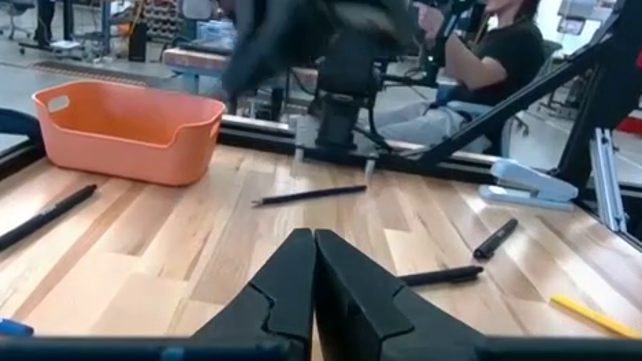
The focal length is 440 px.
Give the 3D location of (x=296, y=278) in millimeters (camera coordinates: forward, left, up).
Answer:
(78, 4, -17)

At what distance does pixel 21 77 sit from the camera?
396.3 centimetres

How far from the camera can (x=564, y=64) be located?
2.120 ft

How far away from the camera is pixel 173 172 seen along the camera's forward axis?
47.9 cm

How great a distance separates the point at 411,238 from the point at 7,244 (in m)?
0.375

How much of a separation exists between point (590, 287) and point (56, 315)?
46.6cm

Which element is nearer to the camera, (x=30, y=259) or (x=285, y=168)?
(x=30, y=259)

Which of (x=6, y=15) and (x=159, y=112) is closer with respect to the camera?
(x=159, y=112)

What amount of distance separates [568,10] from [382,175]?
439.7cm

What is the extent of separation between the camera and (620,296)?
1.457 ft

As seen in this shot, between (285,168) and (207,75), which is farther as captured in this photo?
(207,75)

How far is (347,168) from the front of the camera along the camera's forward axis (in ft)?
2.152

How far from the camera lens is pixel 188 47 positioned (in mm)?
1665

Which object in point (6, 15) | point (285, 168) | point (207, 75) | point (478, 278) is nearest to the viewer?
point (478, 278)

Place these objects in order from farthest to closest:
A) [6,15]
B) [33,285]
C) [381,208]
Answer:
[6,15] → [381,208] → [33,285]

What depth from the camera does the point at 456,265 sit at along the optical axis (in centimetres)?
44.3

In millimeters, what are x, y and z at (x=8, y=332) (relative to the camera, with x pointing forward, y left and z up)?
(252, 189, -93)

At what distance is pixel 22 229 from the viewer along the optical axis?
34.9 centimetres

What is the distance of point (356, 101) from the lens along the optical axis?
0.659 m

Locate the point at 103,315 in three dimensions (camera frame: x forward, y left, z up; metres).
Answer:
(0.287, 0.147, -0.091)

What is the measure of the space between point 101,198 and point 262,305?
0.427 m

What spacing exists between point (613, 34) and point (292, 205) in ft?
1.611

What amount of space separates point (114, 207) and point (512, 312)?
376 millimetres
